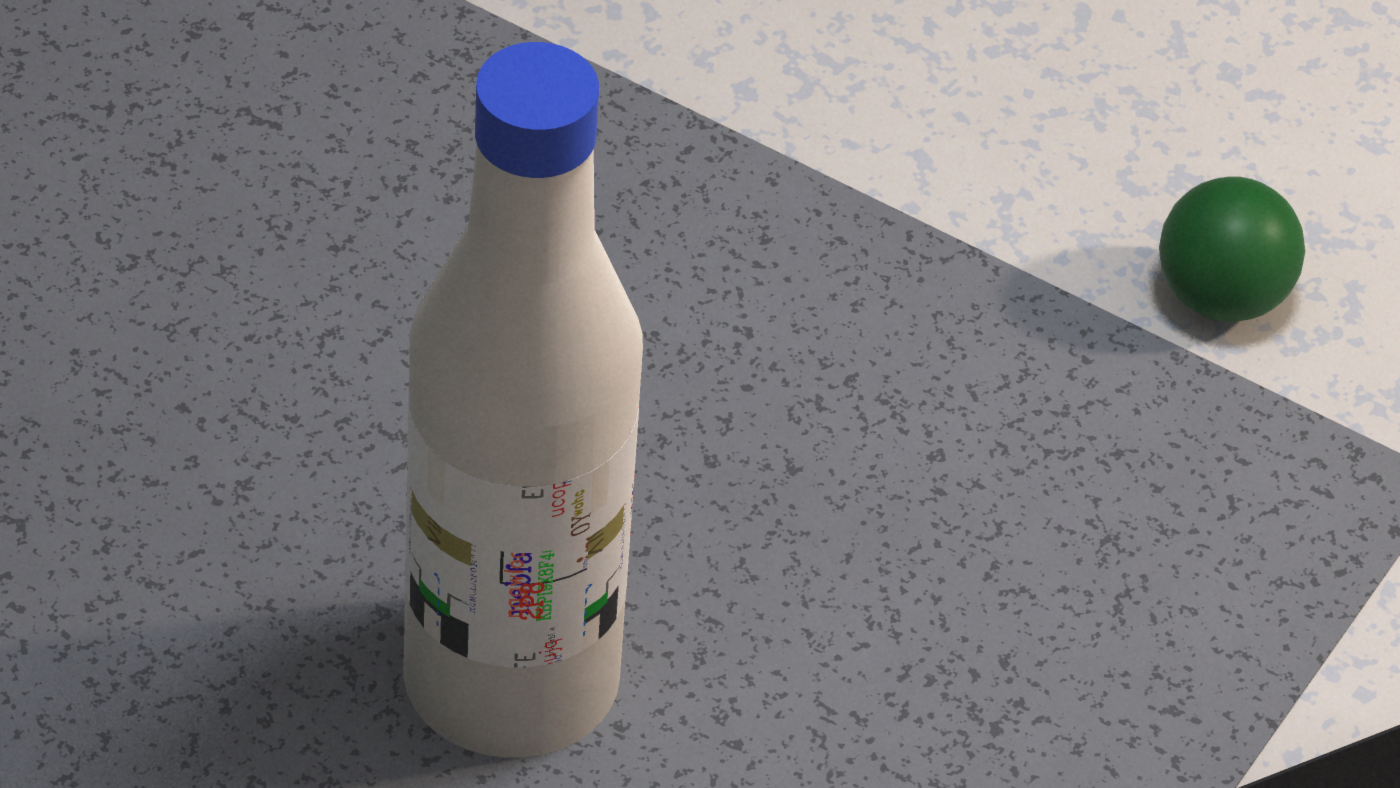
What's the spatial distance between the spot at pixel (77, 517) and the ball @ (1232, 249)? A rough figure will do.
I get 0.3 meters.
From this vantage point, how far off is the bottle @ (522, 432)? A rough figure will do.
I'd say 1.3 meters.
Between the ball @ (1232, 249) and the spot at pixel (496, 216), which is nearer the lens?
The spot at pixel (496, 216) is the nearer one.
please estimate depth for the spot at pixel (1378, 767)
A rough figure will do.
It's 1.4 meters away.
